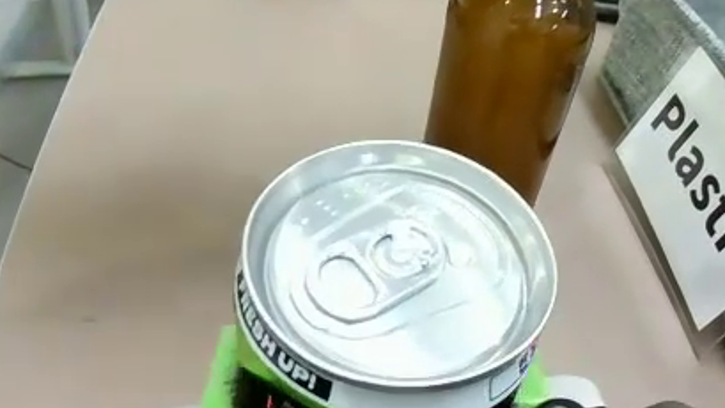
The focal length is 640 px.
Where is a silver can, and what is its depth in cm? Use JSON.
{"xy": [397, 274], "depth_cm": 10.3}
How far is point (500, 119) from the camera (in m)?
0.221
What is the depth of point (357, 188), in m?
0.115
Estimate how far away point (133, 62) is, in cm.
36.1
